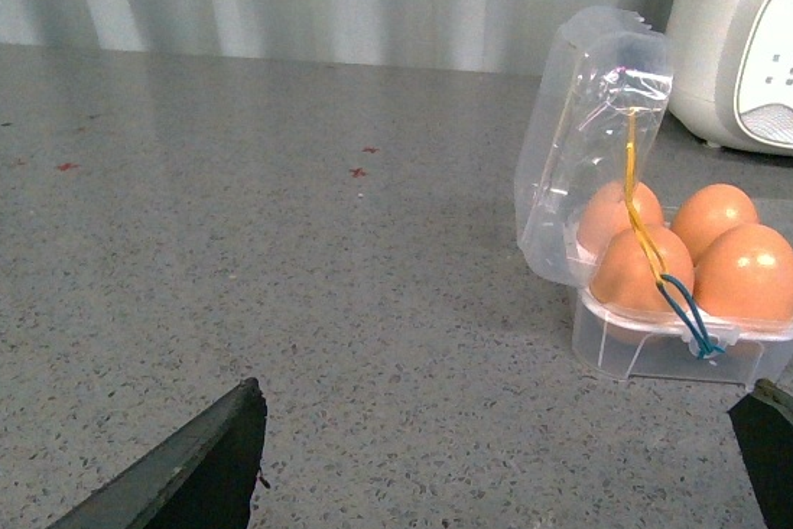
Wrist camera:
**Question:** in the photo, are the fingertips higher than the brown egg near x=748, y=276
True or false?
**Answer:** False

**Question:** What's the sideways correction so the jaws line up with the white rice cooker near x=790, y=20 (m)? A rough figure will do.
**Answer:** 0.24 m to the right

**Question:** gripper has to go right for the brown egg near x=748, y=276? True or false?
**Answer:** True

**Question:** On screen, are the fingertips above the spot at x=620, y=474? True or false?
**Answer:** True

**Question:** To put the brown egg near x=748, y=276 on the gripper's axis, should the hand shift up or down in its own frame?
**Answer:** Down

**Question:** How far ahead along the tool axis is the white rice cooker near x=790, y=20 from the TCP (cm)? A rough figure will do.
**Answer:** 38 cm

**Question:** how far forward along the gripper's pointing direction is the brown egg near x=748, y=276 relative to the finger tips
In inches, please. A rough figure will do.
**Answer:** 5 in

